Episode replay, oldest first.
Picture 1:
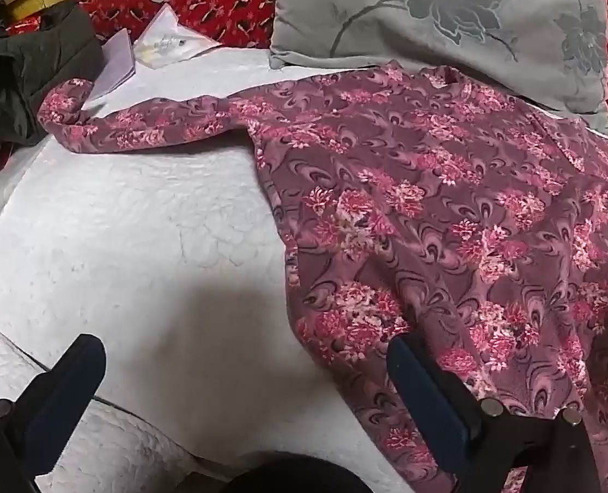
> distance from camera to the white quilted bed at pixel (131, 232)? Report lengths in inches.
10 inches
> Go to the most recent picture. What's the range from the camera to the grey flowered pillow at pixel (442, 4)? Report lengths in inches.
15 inches
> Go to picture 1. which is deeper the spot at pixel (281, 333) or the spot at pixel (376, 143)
the spot at pixel (376, 143)
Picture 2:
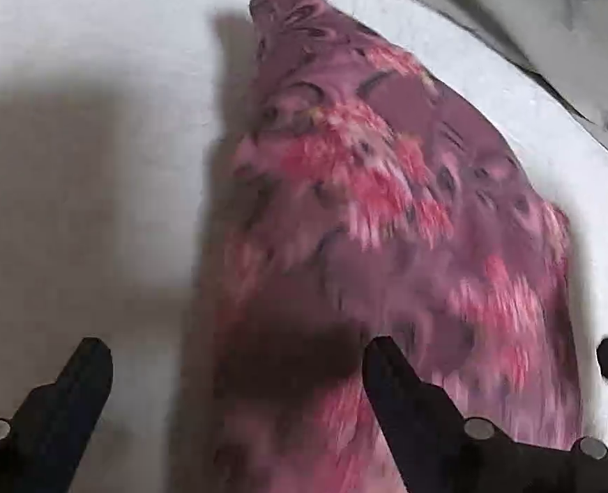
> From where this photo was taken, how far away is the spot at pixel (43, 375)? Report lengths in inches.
5 inches
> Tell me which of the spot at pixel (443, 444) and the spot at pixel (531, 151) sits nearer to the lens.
the spot at pixel (443, 444)
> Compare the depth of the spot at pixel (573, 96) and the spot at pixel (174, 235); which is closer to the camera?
the spot at pixel (174, 235)
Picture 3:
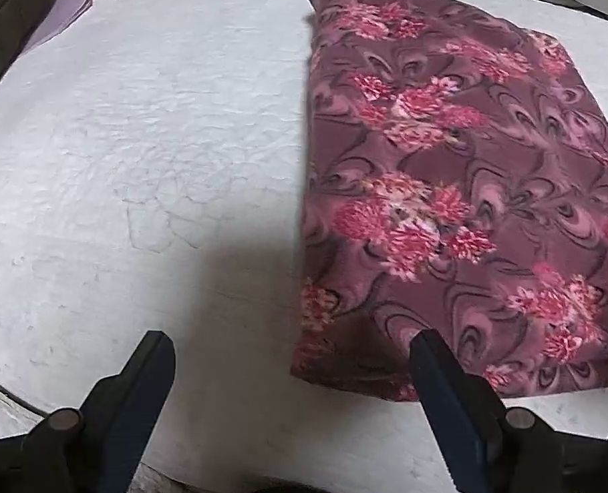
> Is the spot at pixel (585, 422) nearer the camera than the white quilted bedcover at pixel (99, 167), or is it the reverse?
the spot at pixel (585, 422)
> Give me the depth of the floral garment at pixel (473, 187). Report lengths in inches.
9 inches
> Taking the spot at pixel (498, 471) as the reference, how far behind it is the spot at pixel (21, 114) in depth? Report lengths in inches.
11 inches
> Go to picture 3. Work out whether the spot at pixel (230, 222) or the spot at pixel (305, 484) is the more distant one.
the spot at pixel (230, 222)
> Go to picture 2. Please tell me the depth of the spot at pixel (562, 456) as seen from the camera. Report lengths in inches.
3 inches
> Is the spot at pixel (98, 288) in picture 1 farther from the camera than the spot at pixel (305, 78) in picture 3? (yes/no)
no
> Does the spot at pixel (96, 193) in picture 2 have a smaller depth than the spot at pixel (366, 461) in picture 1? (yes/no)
yes
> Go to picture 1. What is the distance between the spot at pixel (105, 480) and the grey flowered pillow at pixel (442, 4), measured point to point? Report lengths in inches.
27 inches
